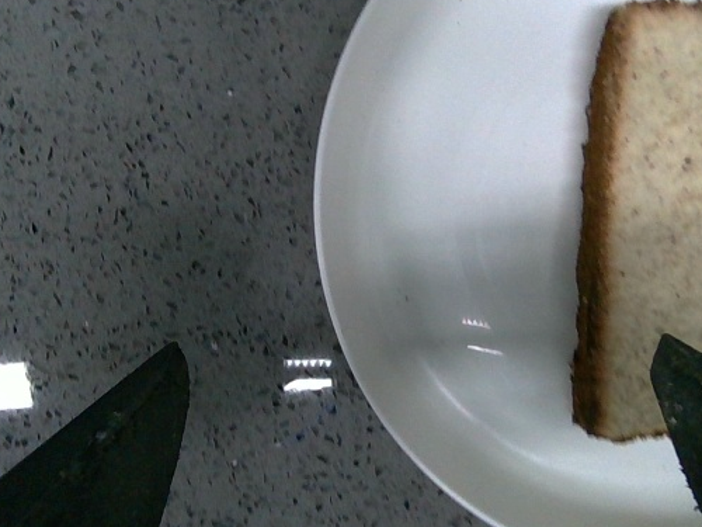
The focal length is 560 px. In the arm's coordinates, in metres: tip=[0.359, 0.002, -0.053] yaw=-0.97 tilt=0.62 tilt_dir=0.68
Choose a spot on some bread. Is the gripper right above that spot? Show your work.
Bread: pixel (695, 238)
Where the gripper would land: (406, 344)
Offset right in the image ~ 0.067 m
Offset up in the image ~ 0.028 m
Image right, in the arm's axes = (cos(yaw), sin(yaw)) = (cos(-0.97), sin(-0.97)) = (0.565, -0.825)
Image up, in the arm's axes = (-sin(yaw), cos(yaw)) = (0.825, 0.565)
Move = offset right * image right + offset up * image up = 0.067 * (0.565, -0.825) + 0.028 * (0.825, 0.565) = (0.061, -0.039) m
Goal = tip + move = (0.359, 0.002) + (0.061, -0.039) = (0.420, -0.037) m
Distance to move = sqrt(0.061**2 + (-0.039)**2) = 0.072 m
Lined up (within 0.02 m)? 0.072 >= 0.02, so no
